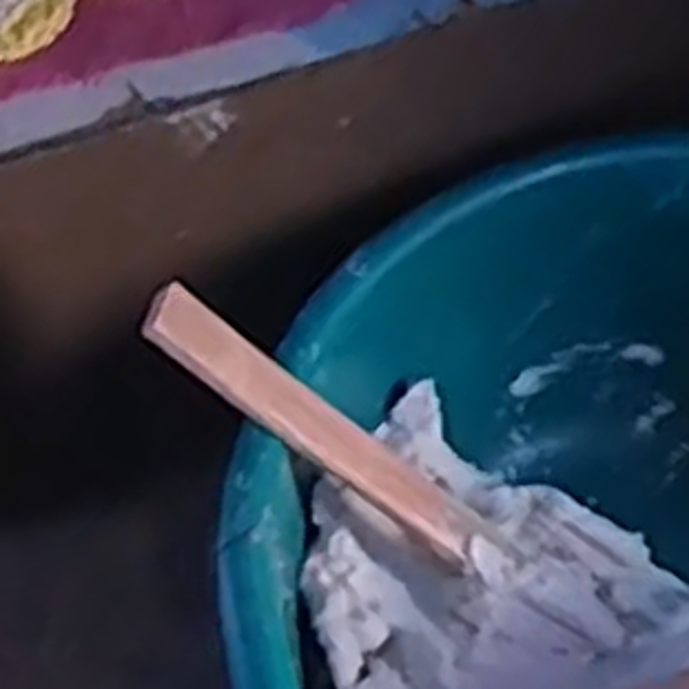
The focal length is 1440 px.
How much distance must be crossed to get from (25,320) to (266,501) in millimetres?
146

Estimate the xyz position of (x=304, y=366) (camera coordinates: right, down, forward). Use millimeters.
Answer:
(-16, 9, 581)

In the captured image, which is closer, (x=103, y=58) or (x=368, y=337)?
(x=103, y=58)

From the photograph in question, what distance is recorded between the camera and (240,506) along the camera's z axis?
0.531 metres

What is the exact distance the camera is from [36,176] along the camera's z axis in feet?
1.789

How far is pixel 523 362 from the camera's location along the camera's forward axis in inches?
28.51

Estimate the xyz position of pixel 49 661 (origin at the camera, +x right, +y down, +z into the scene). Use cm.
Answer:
(-13.7, 14.7, 67.5)

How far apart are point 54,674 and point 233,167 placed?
10.04 inches

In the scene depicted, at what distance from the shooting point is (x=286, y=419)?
1.827ft

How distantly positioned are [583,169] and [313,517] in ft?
0.673

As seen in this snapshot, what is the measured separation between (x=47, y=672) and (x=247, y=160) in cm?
26.0

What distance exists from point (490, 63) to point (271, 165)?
109 mm

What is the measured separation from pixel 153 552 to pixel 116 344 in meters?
0.101

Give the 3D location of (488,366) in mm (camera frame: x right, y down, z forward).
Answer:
(70, 10, 707)

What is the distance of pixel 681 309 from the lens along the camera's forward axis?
0.733 m

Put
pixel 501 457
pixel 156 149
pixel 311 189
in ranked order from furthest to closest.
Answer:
1. pixel 501 457
2. pixel 311 189
3. pixel 156 149

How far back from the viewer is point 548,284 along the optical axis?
0.702 m

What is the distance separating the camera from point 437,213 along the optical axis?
2.075ft

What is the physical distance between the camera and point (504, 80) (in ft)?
2.098

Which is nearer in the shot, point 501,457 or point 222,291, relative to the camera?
point 222,291

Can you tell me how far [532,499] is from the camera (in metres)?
0.681

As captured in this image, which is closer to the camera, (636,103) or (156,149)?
(156,149)

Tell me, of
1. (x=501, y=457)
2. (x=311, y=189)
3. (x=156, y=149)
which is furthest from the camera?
(x=501, y=457)
